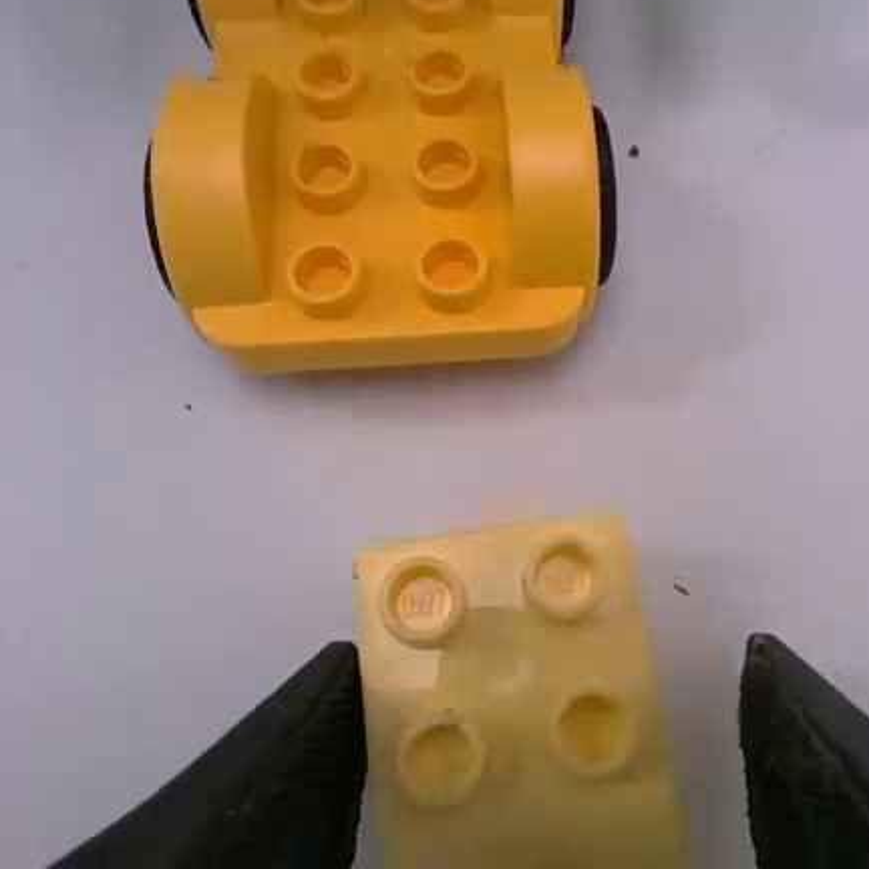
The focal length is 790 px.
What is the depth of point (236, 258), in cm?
9.9
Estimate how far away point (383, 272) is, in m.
0.10
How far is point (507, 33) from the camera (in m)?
0.12
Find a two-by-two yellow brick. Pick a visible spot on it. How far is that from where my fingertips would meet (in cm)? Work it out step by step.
Where the fingertips would meet: at (553, 684), depth ≈ 9.5 cm
Two-by-two yellow brick: at (515, 811), depth ≈ 8.2 cm
Forward = object depth - fingertip depth = 8.2 - 9.5 = -1.3 cm
Right of the fingertips ≈ -0.4 cm
Down from the fingertips ≈ 0.9 cm
Total distance = √(forward² + right² + down²) = √((-1.3)² + (-0.4)² + 0.9²) = 1.6 cm
